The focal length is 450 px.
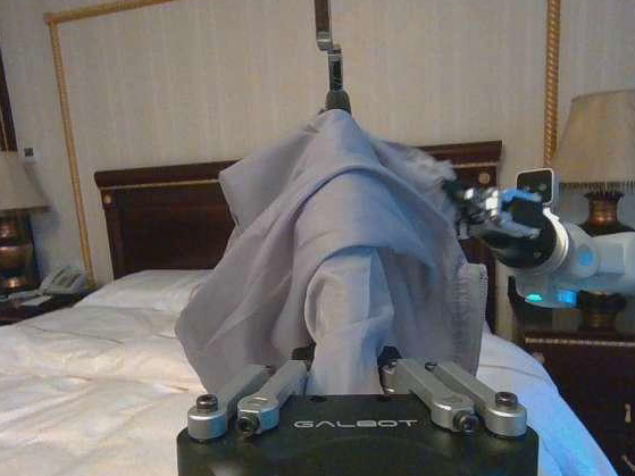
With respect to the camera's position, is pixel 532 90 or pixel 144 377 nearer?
pixel 144 377

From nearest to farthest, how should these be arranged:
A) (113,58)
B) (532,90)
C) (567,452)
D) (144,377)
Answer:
(567,452)
(144,377)
(532,90)
(113,58)

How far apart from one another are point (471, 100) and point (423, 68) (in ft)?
0.794

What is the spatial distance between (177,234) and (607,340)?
73.15 inches

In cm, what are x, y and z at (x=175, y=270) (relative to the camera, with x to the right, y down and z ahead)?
(-70.5, 16.5, 222.0)

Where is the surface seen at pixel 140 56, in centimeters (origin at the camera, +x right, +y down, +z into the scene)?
(-87.4, -89.6, 222.8)

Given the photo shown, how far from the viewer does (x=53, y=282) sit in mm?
2251

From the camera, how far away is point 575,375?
4.489 ft

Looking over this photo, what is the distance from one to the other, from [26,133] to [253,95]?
138.2 centimetres

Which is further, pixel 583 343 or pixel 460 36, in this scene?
pixel 460 36

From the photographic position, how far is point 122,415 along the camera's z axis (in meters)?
0.973

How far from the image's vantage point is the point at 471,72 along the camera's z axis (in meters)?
1.834

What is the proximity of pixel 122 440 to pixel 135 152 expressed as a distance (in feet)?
5.759

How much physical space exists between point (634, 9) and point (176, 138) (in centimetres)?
197.5

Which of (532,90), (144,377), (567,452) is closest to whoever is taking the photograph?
(567,452)

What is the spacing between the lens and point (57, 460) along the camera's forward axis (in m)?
0.827

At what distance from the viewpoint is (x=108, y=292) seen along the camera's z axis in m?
1.946

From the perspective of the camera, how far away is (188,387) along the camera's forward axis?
108.2cm

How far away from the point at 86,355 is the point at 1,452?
0.392m

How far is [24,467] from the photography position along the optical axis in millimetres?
812

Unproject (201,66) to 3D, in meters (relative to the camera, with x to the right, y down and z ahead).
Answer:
(-0.549, -0.813, 2.146)

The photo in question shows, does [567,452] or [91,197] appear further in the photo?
[91,197]

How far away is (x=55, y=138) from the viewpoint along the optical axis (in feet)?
8.008
